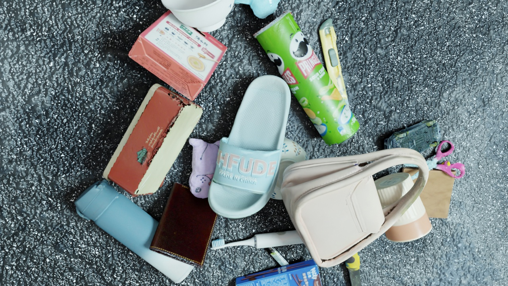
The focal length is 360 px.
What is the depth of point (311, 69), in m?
0.585
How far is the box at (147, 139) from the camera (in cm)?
57.7
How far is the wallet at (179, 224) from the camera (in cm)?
61.9
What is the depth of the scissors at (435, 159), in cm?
70.9
